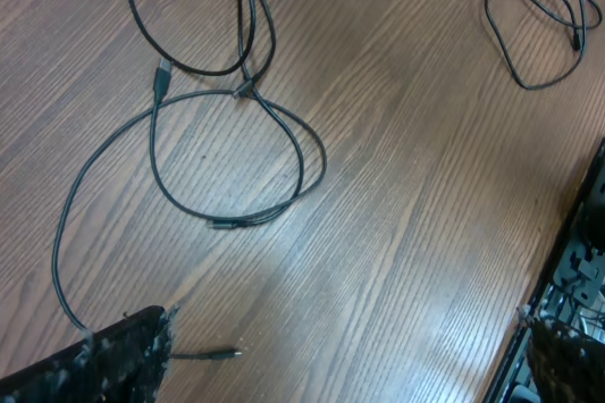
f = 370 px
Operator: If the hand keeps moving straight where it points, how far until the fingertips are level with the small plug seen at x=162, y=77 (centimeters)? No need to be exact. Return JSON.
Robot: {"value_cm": 35}
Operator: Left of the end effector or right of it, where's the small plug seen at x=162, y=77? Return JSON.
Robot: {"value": "left"}
